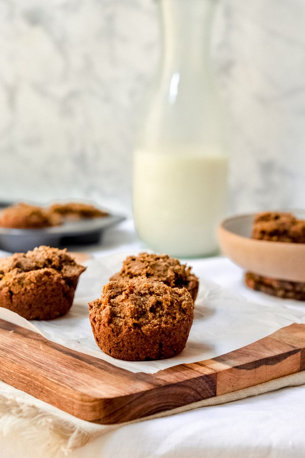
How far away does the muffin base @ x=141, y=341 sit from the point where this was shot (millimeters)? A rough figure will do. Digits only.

549

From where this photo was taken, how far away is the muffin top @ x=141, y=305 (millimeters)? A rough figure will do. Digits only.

567

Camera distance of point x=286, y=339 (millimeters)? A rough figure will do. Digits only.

592

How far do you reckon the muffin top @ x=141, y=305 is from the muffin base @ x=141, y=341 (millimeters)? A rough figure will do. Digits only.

29

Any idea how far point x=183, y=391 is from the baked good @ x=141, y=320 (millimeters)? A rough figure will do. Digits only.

59

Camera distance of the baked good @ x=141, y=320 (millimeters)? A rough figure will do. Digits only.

555

